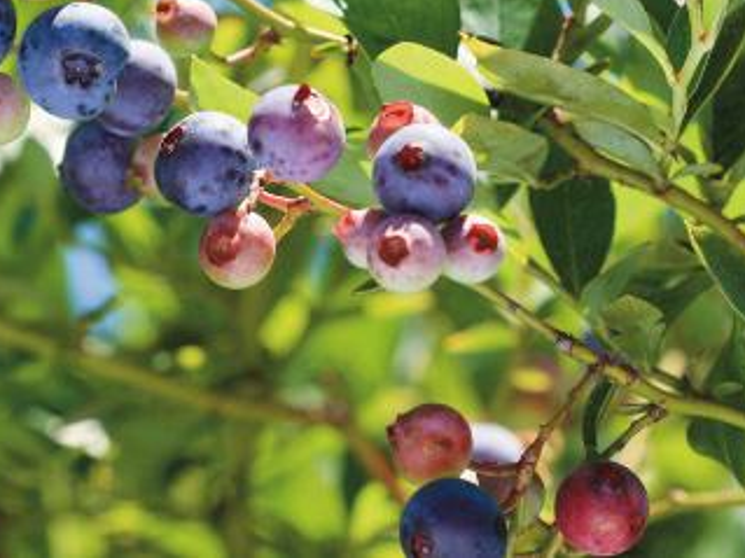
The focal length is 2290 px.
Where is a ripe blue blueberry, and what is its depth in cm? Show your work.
Location: (73, 59)
Edges: (52, 113), (94, 5)
Size in the image = sqrt((94 - 52)^2 + (113 - 5)^2) = 116 px
Real size: about 1.5 cm
Depth = focal length * real size / size in the image = 2290 * 1.5 / 116 = 29.6 cm
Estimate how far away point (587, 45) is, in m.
0.313
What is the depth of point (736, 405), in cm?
29.8
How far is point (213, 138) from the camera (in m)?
0.285
